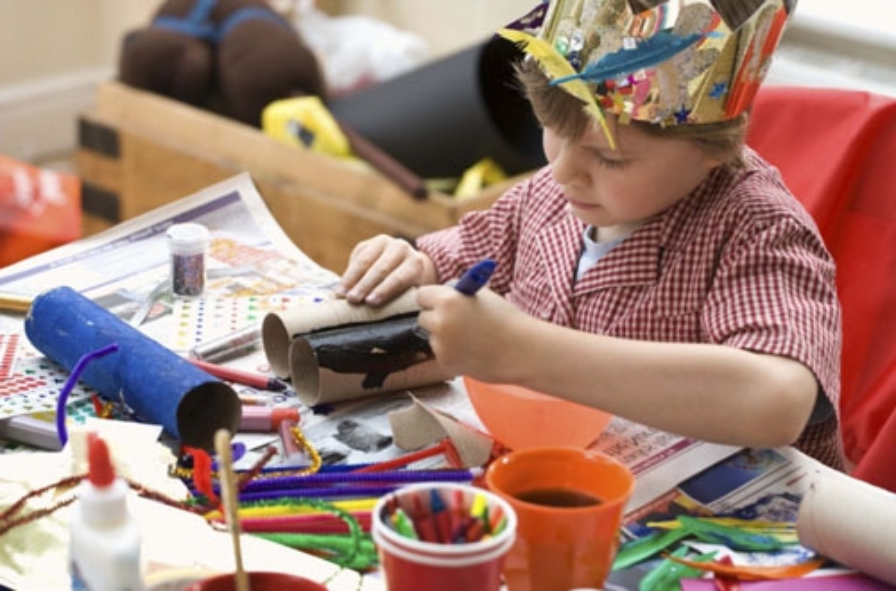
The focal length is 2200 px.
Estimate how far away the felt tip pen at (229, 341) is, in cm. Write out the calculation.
Edges: (189, 357), (261, 330)
Physical size parallel to the image plane ≈ 6.1 cm
Size in pixels = √((261 - 189)² + (357 - 330)²) = 77 px
Depth = focal length · physical size / size in pixels = 2200 · 6.1 / 77 = 174.3 cm
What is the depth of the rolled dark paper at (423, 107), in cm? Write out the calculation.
Edges: (338, 119), (518, 49)
Physical size parallel to the image plane ≈ 28.7 cm
Size in pixels = √((518 - 338)² + (119 - 49)²) = 193 px
Depth = focal length · physical size / size in pixels = 2200 · 28.7 / 193 = 327.2 cm
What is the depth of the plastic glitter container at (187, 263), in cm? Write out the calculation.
Edges: (187, 222), (187, 296)
Physical size parallel to the image plane ≈ 6.3 cm
Size in pixels = 296 - 222 = 74 px
Depth = focal length · physical size / size in pixels = 2200 · 6.3 / 74 = 187.3 cm
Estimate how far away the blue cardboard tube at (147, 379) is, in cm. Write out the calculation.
Edges: (31, 305), (235, 430)
Physical size parallel to the image plane ≈ 17.8 cm
Size in pixels = √((235 - 31)² + (430 - 305)²) = 239 px
Depth = focal length · physical size / size in pixels = 2200 · 17.8 / 239 = 163.8 cm
